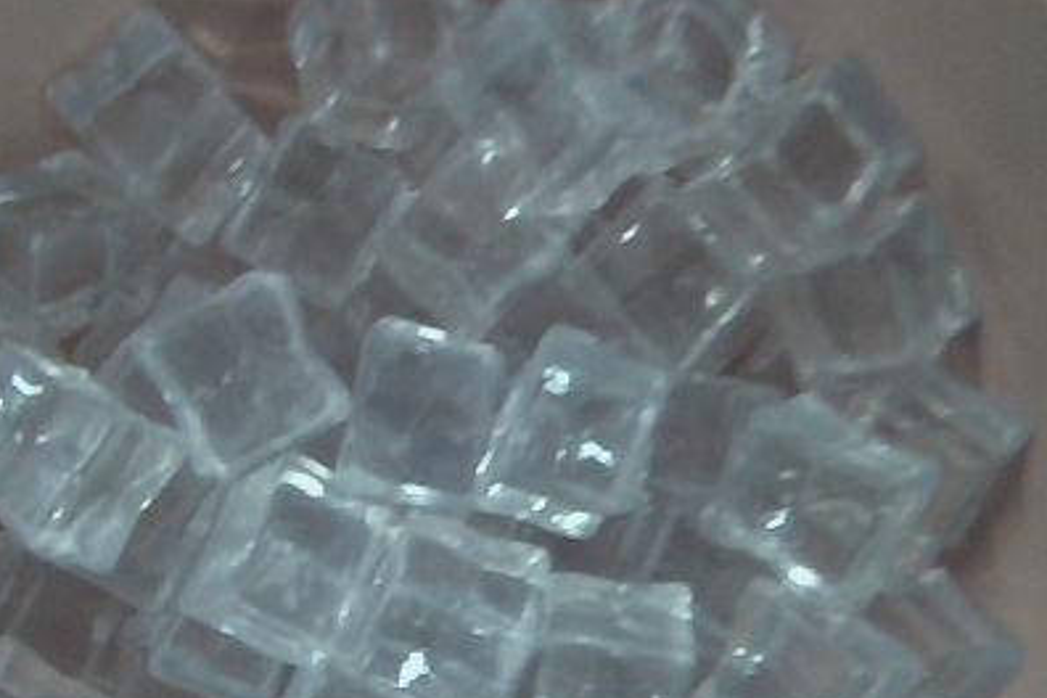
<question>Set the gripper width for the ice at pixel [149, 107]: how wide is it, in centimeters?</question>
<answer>1.9 cm</answer>
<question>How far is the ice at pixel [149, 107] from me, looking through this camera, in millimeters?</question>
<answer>171 mm</answer>
